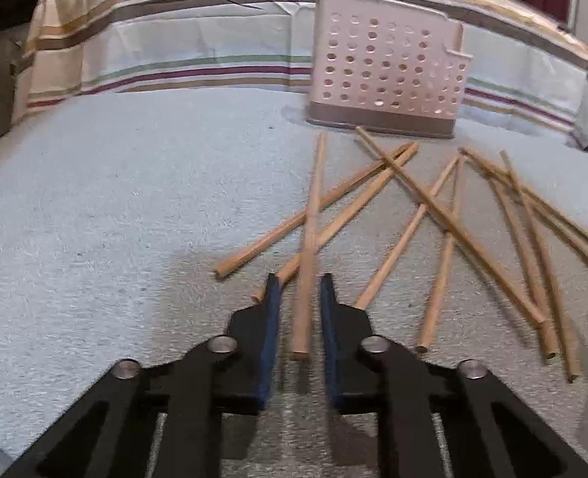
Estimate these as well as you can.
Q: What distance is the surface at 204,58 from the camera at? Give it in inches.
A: 18.5 in, roughly.
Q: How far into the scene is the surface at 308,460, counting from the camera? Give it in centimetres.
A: I'd say 9.1 cm.
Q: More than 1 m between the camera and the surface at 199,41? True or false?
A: false
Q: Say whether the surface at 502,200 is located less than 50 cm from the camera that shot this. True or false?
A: true
